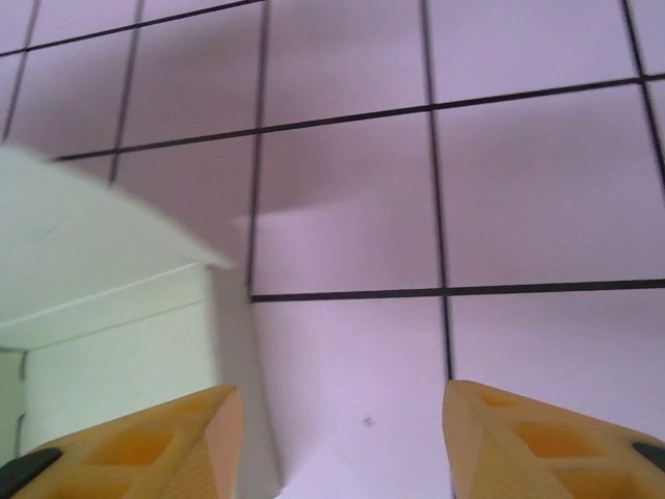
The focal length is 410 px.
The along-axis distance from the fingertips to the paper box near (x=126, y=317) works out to 118 mm.
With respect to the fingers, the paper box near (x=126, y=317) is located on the left.
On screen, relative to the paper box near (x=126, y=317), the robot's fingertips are lower.
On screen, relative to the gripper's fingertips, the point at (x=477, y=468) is lower.
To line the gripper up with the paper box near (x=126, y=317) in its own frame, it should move 116 mm to the left and 60 mm down.
